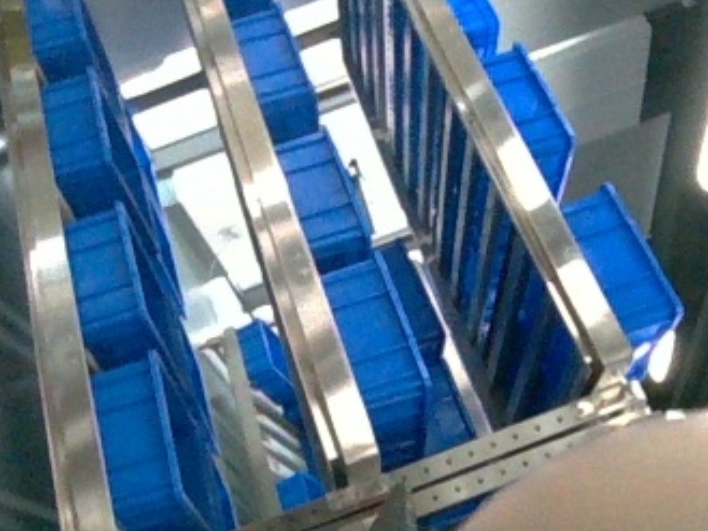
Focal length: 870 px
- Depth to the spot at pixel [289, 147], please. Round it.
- 2.2 metres
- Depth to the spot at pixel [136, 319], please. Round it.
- 2.0 metres
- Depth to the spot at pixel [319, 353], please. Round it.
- 1.8 metres
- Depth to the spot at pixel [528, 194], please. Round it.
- 1.9 metres
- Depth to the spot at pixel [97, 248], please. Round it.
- 2.1 metres
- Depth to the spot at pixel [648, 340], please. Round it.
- 1.8 metres
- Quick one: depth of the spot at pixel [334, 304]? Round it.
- 1.9 metres
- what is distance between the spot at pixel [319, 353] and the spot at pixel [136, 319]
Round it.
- 0.5 metres
